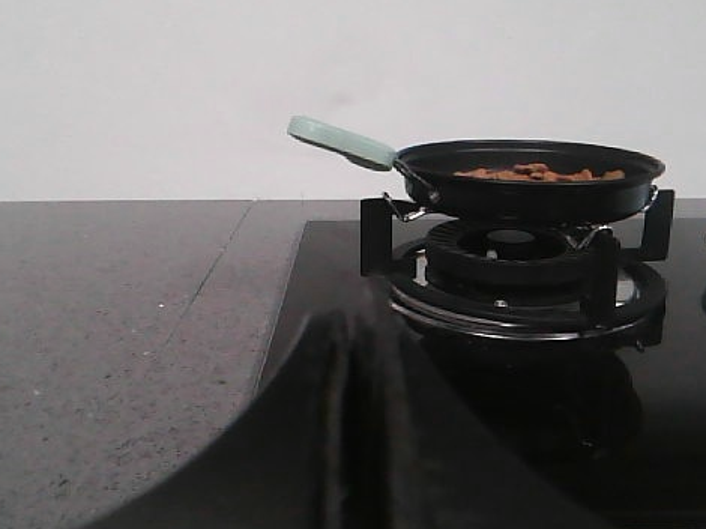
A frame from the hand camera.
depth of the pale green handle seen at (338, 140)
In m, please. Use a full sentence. In this image, the depth of the pale green handle seen at (338, 140) is roughly 0.391 m.
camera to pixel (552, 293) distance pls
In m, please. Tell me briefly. The z-distance from the camera to pixel (552, 293) is 0.430 m.
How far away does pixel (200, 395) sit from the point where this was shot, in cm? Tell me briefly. Pixel (200, 395) sits 36.9 cm from the camera.
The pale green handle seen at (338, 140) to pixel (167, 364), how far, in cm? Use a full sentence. The straight-line distance between the pale green handle seen at (338, 140) and pixel (167, 364) is 15.1 cm.
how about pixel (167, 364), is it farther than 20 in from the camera nope
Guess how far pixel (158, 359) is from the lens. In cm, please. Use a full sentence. The estimated depth of pixel (158, 359) from the camera is 40.8 cm.
